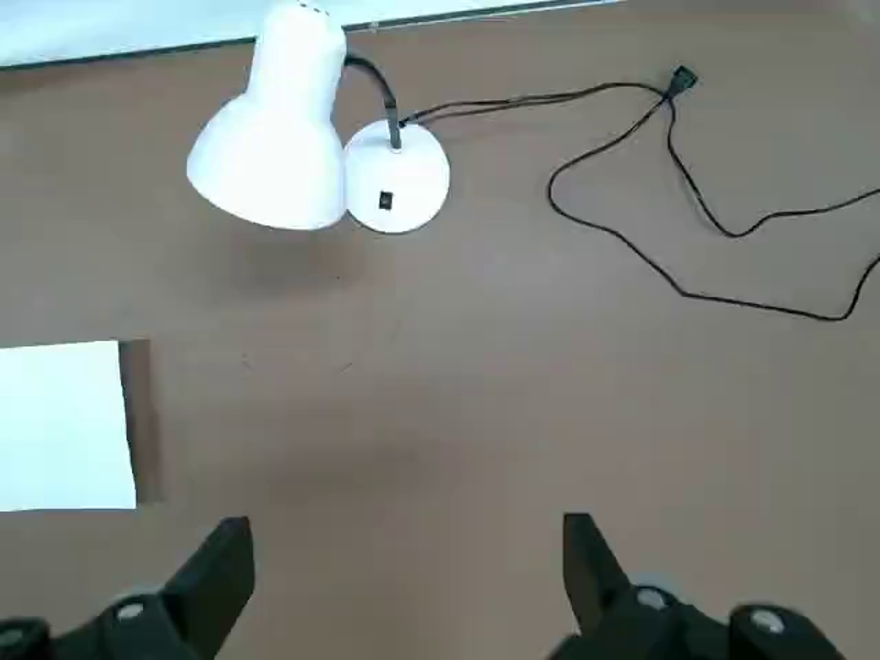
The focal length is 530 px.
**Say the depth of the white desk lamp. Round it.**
The depth is 35cm.

